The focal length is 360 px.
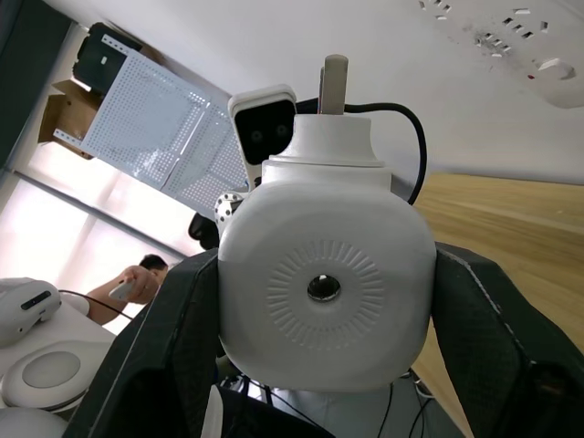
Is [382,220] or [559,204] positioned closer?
[382,220]

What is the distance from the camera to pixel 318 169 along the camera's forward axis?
9.2 cm

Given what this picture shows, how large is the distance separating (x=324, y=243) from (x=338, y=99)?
0.141 ft

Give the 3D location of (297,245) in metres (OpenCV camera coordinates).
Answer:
(0.001, 0.007, 0.087)

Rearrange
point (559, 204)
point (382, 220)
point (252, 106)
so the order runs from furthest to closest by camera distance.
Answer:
point (559, 204) > point (252, 106) > point (382, 220)

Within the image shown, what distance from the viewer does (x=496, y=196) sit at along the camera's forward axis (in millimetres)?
484

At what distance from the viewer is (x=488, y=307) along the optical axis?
6.6 centimetres

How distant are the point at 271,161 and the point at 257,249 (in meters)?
0.026

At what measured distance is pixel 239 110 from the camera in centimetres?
23.7

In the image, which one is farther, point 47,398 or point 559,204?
point 559,204

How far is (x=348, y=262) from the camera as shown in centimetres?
8.8

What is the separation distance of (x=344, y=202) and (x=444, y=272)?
0.031m

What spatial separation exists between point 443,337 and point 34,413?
31.5 cm

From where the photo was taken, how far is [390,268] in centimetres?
8.7

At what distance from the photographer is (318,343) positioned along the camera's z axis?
9.2cm

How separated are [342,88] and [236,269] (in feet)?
0.191

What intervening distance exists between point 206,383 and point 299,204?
0.148 ft

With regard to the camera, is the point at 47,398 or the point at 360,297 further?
the point at 47,398

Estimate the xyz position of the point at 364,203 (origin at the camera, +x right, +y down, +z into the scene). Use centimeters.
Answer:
(1.7, -0.3, 8.7)

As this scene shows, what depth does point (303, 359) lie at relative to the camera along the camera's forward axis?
0.093m

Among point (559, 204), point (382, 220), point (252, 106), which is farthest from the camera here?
point (559, 204)

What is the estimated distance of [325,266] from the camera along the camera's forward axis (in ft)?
0.290

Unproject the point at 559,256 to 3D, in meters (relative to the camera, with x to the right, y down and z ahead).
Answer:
(0.272, 0.042, 0.360)
